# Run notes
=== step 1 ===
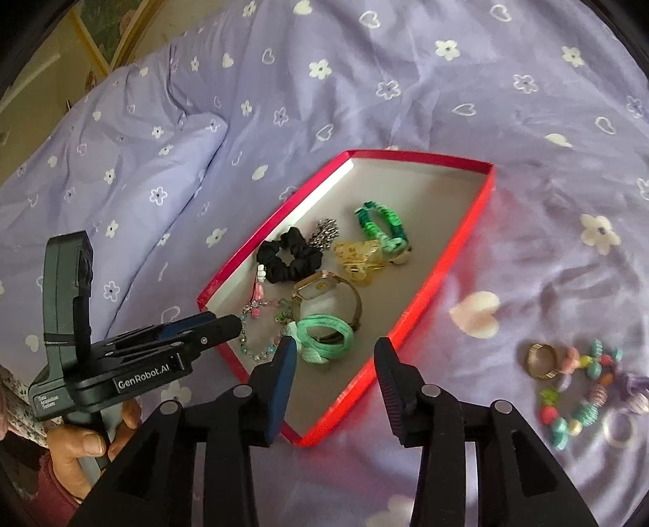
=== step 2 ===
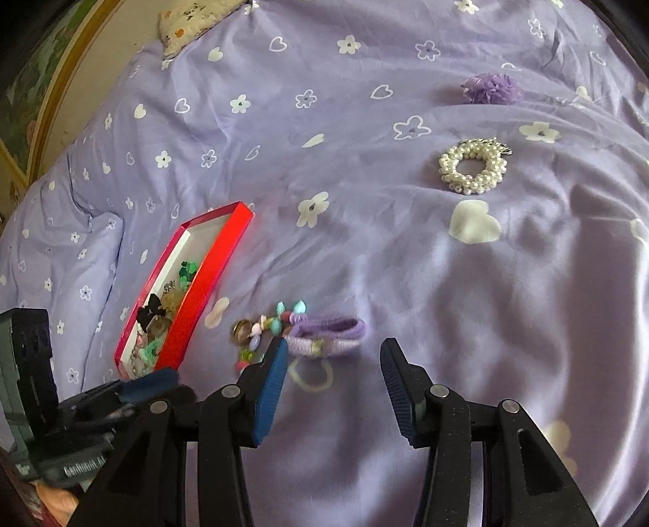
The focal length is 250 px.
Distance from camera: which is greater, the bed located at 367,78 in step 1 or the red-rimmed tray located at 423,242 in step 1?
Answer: the bed
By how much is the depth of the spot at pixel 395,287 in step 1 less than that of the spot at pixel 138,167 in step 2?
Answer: 30.6cm
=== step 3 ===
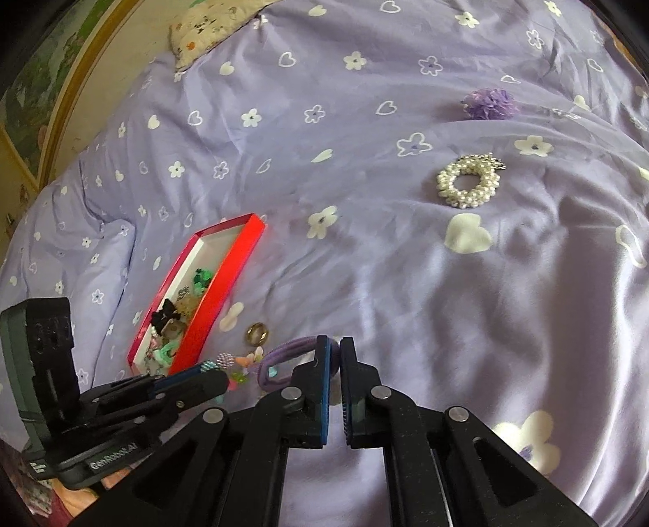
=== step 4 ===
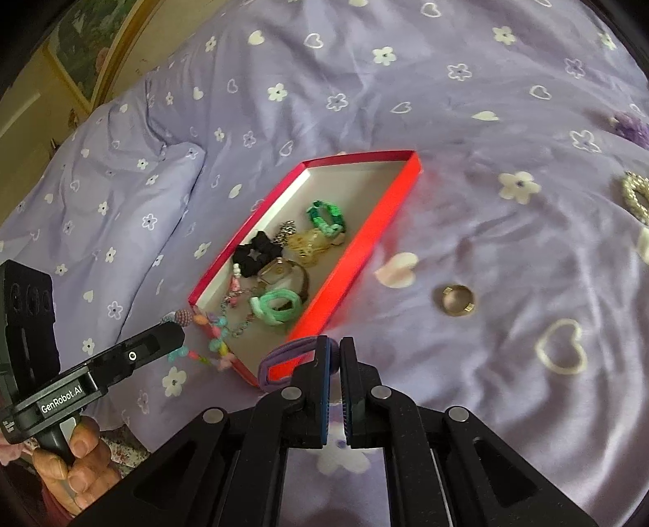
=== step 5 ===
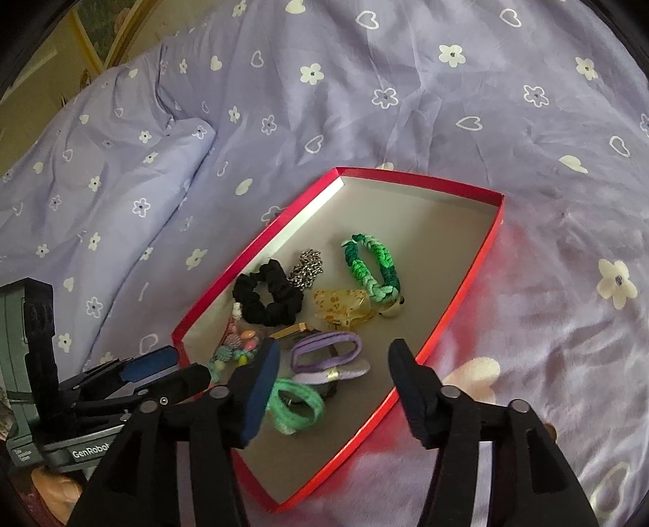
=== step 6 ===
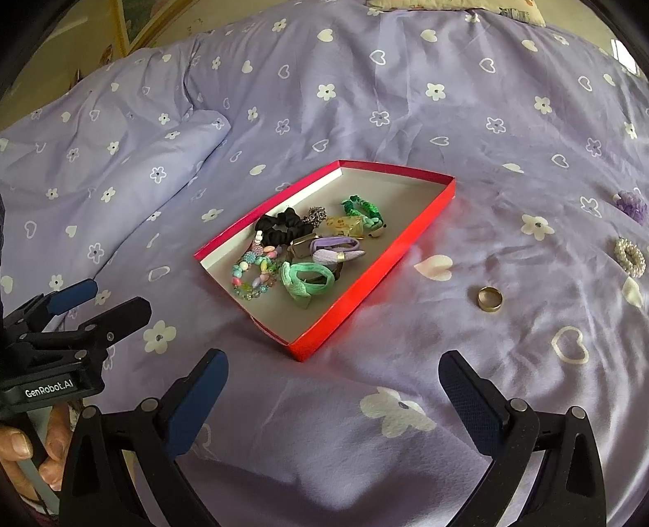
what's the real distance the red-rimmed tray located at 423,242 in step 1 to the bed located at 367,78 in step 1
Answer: approx. 35.0cm
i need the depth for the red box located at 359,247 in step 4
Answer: approx. 21.6cm
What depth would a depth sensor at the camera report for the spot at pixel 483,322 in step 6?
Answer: approx. 15.8cm
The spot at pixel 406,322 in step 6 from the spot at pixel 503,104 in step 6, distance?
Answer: approx. 50.9cm
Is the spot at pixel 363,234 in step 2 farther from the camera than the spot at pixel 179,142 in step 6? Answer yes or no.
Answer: no
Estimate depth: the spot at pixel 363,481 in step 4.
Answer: approx. 8.8cm
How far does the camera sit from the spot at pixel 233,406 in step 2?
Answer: approx. 6.9cm
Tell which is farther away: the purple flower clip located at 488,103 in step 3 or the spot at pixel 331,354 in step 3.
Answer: the purple flower clip located at 488,103 in step 3
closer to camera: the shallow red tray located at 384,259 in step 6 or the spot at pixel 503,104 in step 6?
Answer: the shallow red tray located at 384,259 in step 6
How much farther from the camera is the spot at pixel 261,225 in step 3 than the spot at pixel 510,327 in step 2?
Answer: 24.9cm
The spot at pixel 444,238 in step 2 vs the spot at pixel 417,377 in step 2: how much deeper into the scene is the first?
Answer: approx. 7.3cm
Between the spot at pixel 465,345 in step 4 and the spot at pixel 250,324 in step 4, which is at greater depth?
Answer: the spot at pixel 250,324 in step 4
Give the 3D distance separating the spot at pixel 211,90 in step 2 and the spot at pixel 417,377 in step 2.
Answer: approx. 59.3cm
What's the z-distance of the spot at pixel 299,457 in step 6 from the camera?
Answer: approx. 10.0cm
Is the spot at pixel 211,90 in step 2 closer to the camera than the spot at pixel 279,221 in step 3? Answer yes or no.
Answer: no
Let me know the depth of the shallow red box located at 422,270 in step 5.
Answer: approx. 18.7cm
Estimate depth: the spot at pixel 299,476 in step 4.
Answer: approx. 10.2cm
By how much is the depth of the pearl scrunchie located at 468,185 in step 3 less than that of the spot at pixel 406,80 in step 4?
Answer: 16.6cm
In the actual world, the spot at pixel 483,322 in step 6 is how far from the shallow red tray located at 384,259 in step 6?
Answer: approx. 9.7cm
